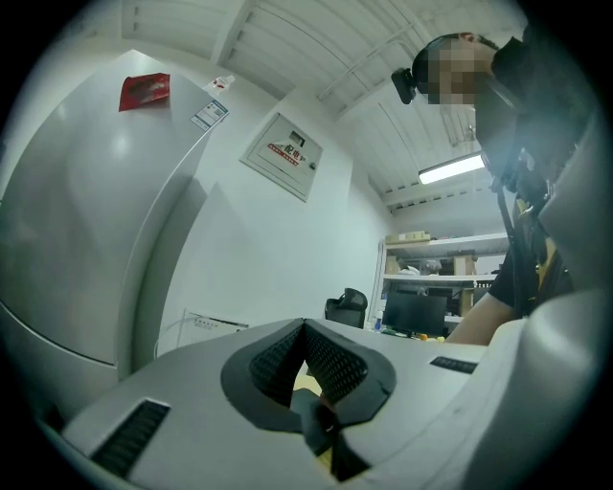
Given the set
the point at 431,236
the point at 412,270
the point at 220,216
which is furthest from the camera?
the point at 431,236

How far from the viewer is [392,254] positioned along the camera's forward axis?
197.2cm

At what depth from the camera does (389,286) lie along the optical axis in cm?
201.3

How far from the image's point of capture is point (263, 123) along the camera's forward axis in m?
0.767

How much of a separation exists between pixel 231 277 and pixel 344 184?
3.739ft

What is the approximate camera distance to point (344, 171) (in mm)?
1229

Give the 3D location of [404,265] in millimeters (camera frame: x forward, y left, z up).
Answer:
(1706, -1328, -272)

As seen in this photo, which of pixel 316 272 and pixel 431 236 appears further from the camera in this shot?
pixel 431 236

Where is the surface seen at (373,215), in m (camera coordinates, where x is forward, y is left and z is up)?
(1.956, -0.977, 0.428)

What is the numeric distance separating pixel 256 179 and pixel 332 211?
0.597m

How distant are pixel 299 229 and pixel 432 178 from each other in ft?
5.394

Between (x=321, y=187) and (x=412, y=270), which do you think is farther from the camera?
(x=412, y=270)

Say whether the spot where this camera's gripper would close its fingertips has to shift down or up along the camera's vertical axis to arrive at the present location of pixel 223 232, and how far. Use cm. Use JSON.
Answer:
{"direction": "up", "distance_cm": 11.5}

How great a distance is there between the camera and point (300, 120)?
961 millimetres

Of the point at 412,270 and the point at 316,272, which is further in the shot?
the point at 412,270

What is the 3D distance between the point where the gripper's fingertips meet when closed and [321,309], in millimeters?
909

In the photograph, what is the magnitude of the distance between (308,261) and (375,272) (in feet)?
4.527

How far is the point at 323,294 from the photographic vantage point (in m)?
0.946

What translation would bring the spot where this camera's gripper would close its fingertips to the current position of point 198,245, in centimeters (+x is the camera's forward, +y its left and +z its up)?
(43.5, 47.0, 5.3)

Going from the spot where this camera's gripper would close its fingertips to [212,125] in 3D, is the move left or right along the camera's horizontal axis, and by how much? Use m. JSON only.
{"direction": "left", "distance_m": 0.296}

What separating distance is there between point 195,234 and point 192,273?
166 mm

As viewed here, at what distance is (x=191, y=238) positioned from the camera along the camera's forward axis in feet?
1.729

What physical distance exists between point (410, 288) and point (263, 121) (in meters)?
2.715

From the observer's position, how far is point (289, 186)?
0.853m

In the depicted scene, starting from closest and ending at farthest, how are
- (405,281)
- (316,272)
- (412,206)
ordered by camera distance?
(316,272) → (405,281) → (412,206)

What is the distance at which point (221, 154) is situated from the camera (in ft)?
2.562

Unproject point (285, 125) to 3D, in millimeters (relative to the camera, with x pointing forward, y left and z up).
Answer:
(868, 141, 869)
